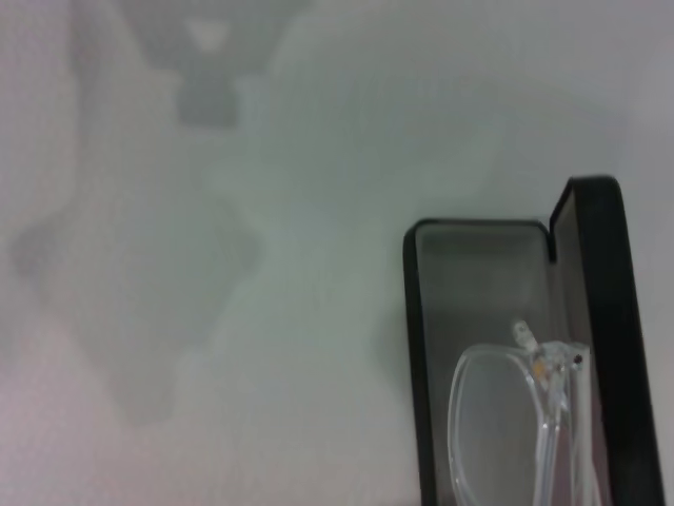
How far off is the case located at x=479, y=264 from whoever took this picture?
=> The picture puts the case located at x=479, y=264 at a depth of 28.6 centimetres.
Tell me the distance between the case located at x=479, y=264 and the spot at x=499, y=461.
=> The estimated distance from the spot at x=499, y=461 to the case located at x=479, y=264 is 8.4 centimetres.
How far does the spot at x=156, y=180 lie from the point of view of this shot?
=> The spot at x=156, y=180 sits 26.4 centimetres from the camera.
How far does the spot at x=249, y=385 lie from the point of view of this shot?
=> By my estimate, the spot at x=249, y=385 is 25.6 centimetres from the camera.
